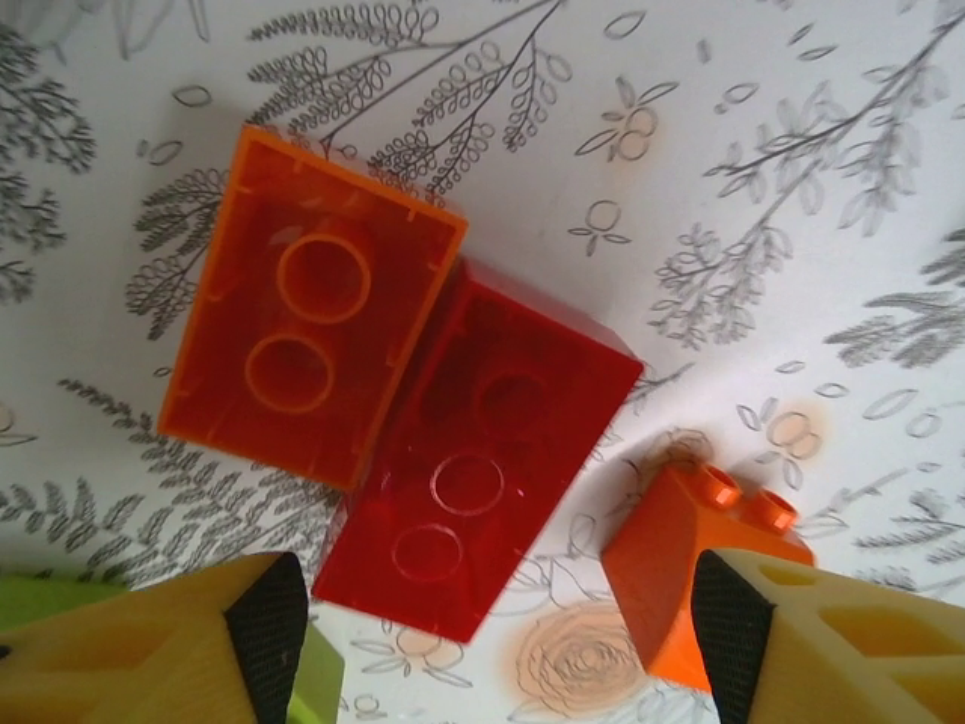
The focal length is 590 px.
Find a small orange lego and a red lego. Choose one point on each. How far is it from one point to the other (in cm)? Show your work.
Small orange lego: at (679, 566), depth ≈ 10.9 cm
Red lego: at (474, 459), depth ≈ 9.8 cm
Difference across the image ≈ 4.4 cm
Depth difference = 10.9 − 9.8 = 1.1 cm
Distance = √(difference across the image² + depth difference²) = √(4.4² + 1.1²) = 4.5 cm
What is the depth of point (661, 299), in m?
0.113
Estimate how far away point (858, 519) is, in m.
0.139
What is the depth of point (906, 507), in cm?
13.9
